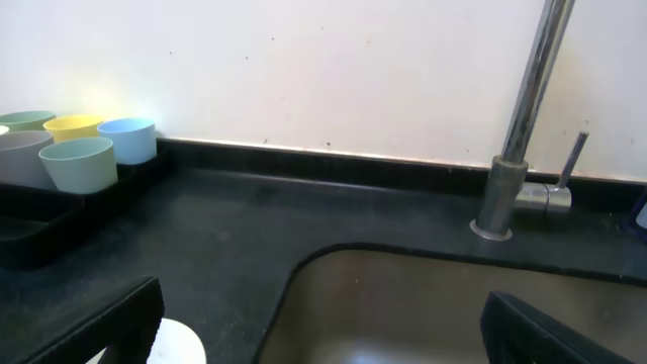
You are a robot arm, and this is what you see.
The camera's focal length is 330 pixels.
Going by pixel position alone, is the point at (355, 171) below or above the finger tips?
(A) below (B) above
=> (B) above
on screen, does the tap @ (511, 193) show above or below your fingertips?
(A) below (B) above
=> (B) above
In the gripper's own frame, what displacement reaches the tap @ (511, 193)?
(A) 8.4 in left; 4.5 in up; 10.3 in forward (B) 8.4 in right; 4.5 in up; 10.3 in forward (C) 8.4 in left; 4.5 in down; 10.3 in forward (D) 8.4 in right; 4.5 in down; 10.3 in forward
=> (D) 8.4 in right; 4.5 in down; 10.3 in forward
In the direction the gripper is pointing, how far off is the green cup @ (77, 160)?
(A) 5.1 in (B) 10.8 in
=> (B) 10.8 in
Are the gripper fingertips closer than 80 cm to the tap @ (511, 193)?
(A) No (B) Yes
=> (B) Yes
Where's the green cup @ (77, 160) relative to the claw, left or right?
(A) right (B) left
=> (B) left
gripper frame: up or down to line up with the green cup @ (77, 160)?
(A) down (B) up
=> (A) down
